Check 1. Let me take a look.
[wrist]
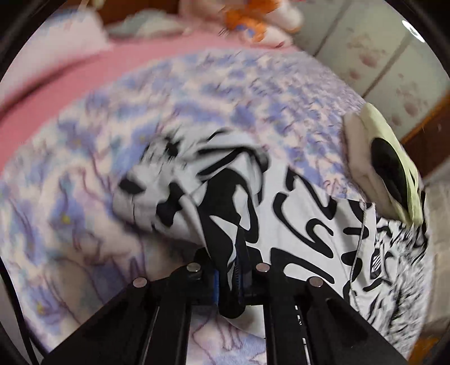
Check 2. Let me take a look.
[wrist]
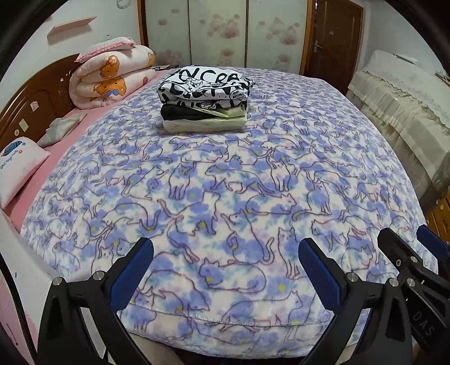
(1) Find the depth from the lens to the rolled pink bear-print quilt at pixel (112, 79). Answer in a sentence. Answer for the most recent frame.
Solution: It's roughly 0.809 m from the lens.
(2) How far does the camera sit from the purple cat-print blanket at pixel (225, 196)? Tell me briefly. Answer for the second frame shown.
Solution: Close to 0.384 m.
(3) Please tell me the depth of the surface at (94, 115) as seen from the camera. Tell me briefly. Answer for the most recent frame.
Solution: Somewhere near 0.758 m.
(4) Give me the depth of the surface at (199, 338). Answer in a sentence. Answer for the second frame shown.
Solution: It's 0.207 m away.
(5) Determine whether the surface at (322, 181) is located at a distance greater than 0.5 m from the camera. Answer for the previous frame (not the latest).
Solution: no
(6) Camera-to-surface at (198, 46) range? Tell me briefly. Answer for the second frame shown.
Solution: Close to 1.580 m.
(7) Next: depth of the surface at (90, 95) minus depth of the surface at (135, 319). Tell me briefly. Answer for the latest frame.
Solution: Around 0.583 m, I think.
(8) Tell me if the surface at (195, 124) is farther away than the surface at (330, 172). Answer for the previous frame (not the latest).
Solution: no
